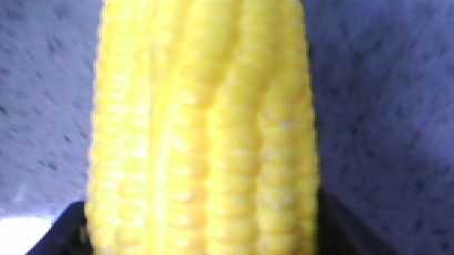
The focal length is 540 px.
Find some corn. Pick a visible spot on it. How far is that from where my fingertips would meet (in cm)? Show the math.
Where the fingertips would meet: pixel (205, 240), depth ≈ 11.7 cm
Corn: pixel (203, 163), depth ≈ 8.5 cm
Ahead = object depth - fingertip depth = 8.5 - 11.7 = -3.2 cm
Right of the fingertips ≈ -0.1 cm
Down from the fingertips ≈ -2.1 cm
Distance = sqrt(ahead^2 + right^2 + down^2) = sqrt((-3.2)^2 + (-0.1)^2 + (-2.1)^2) = 3.8 cm
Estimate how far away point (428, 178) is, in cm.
17.1
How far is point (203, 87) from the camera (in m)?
0.086
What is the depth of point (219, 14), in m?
0.088
